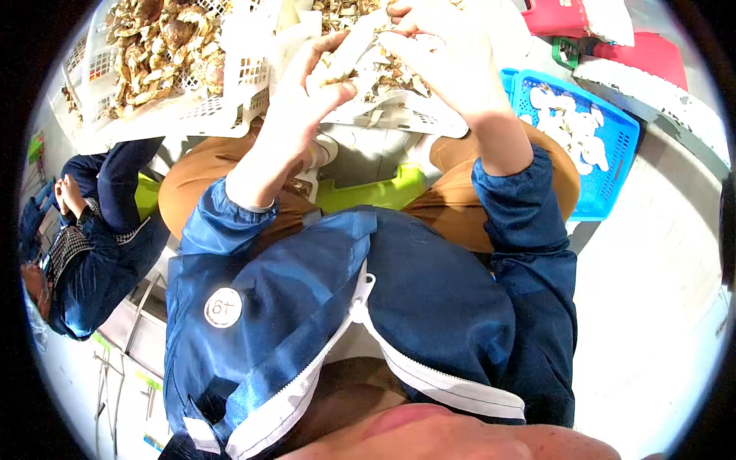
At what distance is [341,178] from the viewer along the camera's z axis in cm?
78.5

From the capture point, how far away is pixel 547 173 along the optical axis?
194 millimetres

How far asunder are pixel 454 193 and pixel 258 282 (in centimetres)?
32.6

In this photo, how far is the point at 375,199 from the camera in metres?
0.68

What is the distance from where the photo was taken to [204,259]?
0.23 m

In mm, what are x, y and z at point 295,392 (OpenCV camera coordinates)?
(-37, 70, 79)

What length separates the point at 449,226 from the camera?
1.227 feet

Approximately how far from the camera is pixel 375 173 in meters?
0.79

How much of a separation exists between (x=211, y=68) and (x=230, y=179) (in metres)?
0.17

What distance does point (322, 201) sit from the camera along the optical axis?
74.4cm

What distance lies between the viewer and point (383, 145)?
2.392 feet

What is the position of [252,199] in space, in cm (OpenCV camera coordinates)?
(-13.6, -3.3, 22.1)

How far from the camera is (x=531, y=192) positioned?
0.20 meters

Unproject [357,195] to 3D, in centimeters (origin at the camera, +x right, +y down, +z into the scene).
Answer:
(-7.3, -10.9, 71.9)
